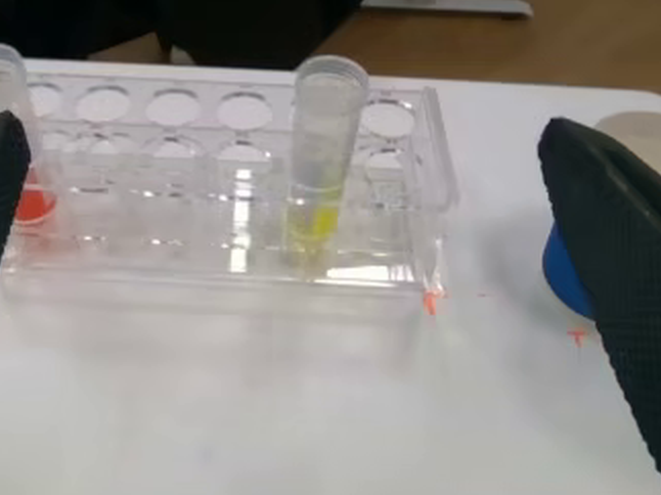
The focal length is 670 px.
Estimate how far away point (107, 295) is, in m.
0.349
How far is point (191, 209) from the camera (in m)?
0.355
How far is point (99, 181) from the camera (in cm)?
34.6
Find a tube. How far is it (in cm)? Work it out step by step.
Pixel: (324, 170)
Edge pixels: (292, 164), (349, 168)
Span in the image = √((349 - 292)² + (168 - 164)²) = 57 px
Physical span ≈ 2.6 cm
Depth = focal length · physical span / span in the image = 670 · 2.6 / 57 = 30.6 cm
